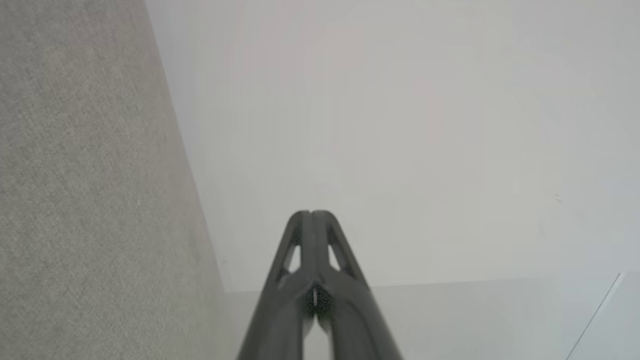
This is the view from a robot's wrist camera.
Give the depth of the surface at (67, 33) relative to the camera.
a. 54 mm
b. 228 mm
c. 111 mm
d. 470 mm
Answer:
b
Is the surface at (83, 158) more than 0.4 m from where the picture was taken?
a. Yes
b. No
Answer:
b
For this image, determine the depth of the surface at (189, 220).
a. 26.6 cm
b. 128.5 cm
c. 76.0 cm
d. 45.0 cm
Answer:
d
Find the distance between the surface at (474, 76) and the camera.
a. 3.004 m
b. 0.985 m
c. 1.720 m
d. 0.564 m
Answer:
d
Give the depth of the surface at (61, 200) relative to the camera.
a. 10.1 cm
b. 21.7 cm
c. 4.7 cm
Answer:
b
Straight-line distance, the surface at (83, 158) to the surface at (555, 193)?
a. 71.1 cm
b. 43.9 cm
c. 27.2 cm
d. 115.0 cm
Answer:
a
